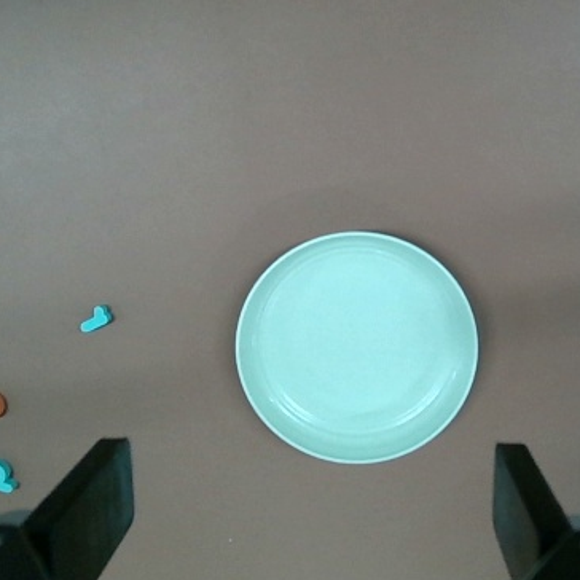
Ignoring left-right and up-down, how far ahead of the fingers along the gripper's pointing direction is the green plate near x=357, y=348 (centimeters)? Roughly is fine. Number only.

35

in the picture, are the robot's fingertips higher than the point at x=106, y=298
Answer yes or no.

No.

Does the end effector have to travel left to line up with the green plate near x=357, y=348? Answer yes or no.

No.

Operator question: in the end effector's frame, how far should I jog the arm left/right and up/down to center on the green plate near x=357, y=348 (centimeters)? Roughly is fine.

right 1 / down 8

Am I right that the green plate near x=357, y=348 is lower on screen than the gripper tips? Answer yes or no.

No.

